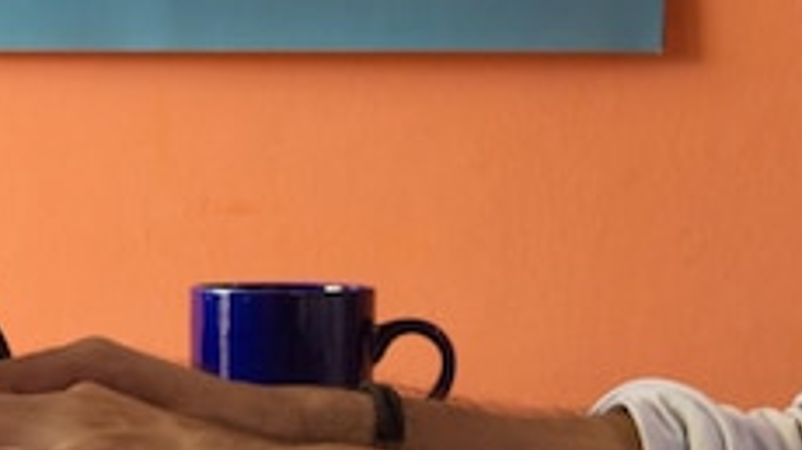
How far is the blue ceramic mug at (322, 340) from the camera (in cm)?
169.4
